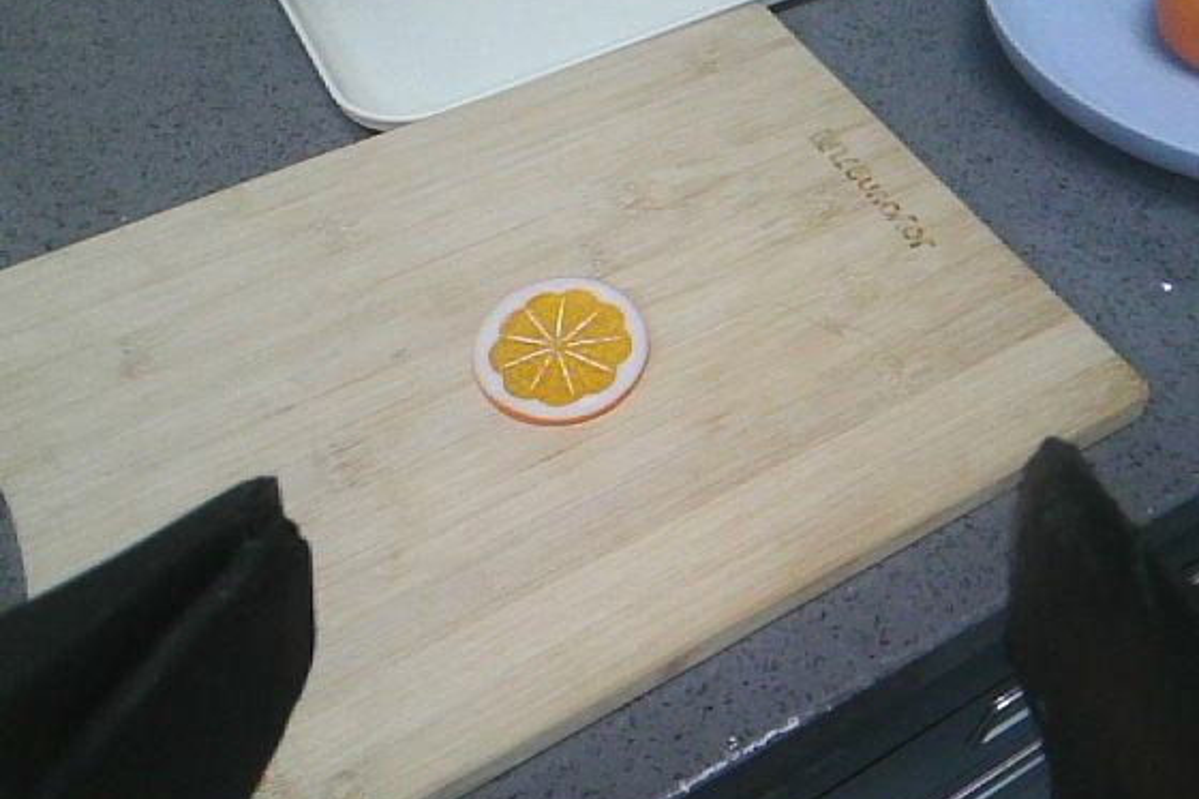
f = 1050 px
**Question:** How wide do my fingers need to spread to hold the thin orange slice? Report lengths in m.
**Answer:** about 0.057 meters

**Question:** From this vantage point, how far off is the light wooden cutting board? Report lengths in m.
**Answer:** about 0.344 meters

